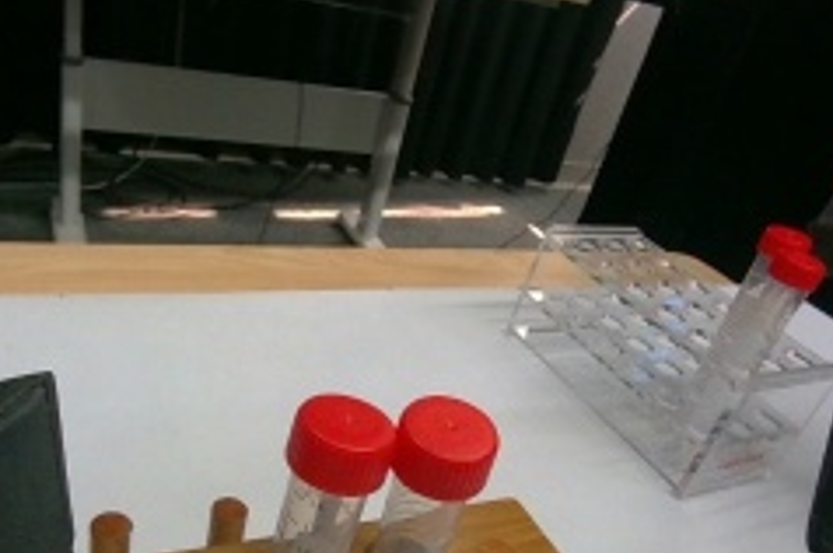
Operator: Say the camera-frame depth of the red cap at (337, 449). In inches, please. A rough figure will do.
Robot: approx. 6 inches
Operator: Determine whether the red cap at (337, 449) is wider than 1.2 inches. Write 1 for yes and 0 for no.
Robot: 0
